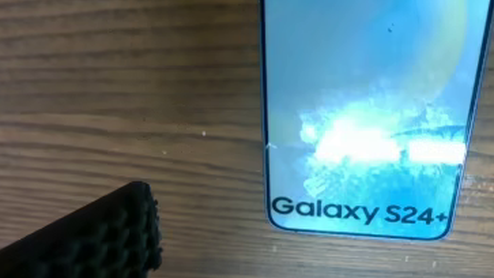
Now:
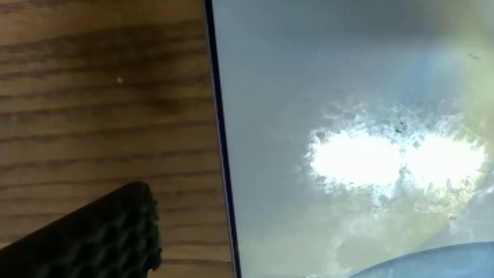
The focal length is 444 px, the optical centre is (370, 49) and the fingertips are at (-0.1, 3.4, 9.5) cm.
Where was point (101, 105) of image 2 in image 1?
[174, 6]
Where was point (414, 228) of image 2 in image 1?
[400, 112]
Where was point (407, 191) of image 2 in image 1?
[396, 81]
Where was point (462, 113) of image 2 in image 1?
[437, 19]
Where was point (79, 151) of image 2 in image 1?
[155, 43]
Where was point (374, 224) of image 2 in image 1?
[371, 107]
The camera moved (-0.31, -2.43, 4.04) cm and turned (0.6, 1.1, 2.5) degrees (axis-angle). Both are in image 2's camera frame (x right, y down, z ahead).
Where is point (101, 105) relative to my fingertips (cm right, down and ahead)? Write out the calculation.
In image 1: (174, 6)
Lens distortion: small
With the camera's turn undone = (174, 6) rotated by (-0.6, -1.1, -2.5) degrees = (162, 19)
Shift in y = 19 − 105 = -86 px
Pixels from centre = 19 − 49 = -30 px
Depth = (focal length × move down − pixels from centre × move ahead) / shift = (444 × (-2.43) − (-30) × 4.04) / (-86) = (-1078.92 − (-121.2)) / (-86) = -957.72 / (-86) = 11.1 cm
Right of the camera = (x − centre x) × depth / focal length = (101 − 370) × 11.1 / 444 = -6.7 cm
Down from the camera = (y − centre y) × depth / focal length = (105 − 49) × 11.1 / 444 = 1.4 cm
Offset = (right, down, depth) − fingertips = (-6.7, 1.4, 11.1) − (-0.1, 3.4, 9.5) = (-6.6, -2.0, 1.6) cm
If I closed now, would that point be between the fingertips? no
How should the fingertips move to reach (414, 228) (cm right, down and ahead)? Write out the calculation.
In image 1: (400, 112)
Lens distortion: small
With the camera's turn undone = (400, 112) rotated by (-0.6, -1.1, -2.5) degrees = (394, 115)
Shift in y = 115 − 228 = -113 px
Pixels from centre = 115 − 49 = 66 px
Depth = (focal length × move down − pixels from centre × move ahead) / shift = (444 × (-2.43) − 66 × 4.04) / (-113) = (-1078.92 − 266.64) / (-113) = -1345.56 / (-113) = 11.9 cm
Right of the camera = (x − centre x) × depth / focal length = (414 − 370) × 11.9 / 444 = 1.2 cm
Down from the camera = (y − centre y) × depth / focal length = (228 − 49) × 11.9 / 444 = 4.8 cm
Offset = (right, down, depth) − fingertips = (1.2, 4.8, 11.9) − (-0.1, 3.4, 9.5) = (1.3, 1.4, 2.4) cm
If I closed now, would that point be between the fingertips? no
